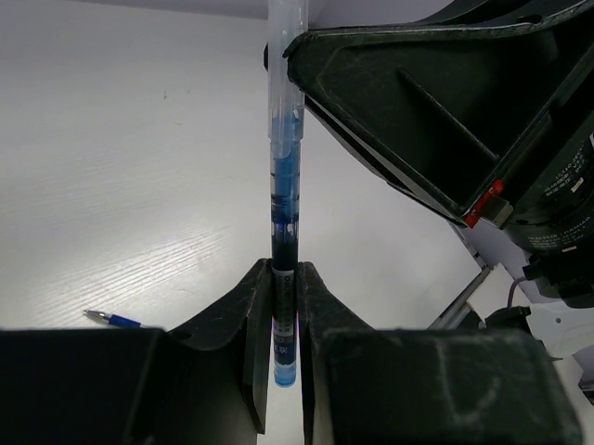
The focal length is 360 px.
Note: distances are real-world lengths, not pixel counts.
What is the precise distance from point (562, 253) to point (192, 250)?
1.198ft

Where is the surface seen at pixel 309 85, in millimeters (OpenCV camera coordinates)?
(3, -39, 99)

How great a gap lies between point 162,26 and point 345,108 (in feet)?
2.120

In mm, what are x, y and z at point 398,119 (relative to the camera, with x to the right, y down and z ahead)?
(31, -34, 114)

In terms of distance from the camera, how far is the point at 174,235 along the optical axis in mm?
438

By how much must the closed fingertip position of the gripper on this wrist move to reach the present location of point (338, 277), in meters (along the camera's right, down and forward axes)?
(0.063, 0.057, 0.388)

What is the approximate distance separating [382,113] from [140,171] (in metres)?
0.416

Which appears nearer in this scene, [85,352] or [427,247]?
[85,352]

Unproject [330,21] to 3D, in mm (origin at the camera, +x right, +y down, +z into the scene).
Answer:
(78, -514, 899)

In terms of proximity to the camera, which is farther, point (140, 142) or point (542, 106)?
point (140, 142)

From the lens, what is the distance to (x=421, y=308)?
59.9 centimetres

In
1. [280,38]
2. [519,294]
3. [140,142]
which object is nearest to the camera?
[280,38]

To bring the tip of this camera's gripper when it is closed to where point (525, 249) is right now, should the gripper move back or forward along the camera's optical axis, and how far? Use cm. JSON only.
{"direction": "forward", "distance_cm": 7.9}

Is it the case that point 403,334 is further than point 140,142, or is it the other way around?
point 140,142

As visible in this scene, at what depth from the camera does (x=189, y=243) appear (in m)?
0.443

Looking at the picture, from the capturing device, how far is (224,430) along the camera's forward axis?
67 millimetres

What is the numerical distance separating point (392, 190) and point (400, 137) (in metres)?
0.625

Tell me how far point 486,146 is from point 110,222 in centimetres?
39.6

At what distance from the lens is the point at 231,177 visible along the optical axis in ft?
1.729

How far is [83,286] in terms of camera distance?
36.0 centimetres

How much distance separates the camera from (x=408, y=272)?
0.626 metres

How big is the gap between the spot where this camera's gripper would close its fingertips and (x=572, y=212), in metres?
0.148

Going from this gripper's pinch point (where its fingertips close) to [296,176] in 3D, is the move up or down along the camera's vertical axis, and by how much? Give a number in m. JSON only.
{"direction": "up", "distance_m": 0.033}

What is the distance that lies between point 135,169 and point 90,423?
1.556ft

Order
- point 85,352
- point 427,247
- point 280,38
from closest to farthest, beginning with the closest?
point 85,352 → point 280,38 → point 427,247

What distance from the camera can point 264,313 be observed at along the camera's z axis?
107 mm

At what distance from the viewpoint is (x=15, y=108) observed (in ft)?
1.359
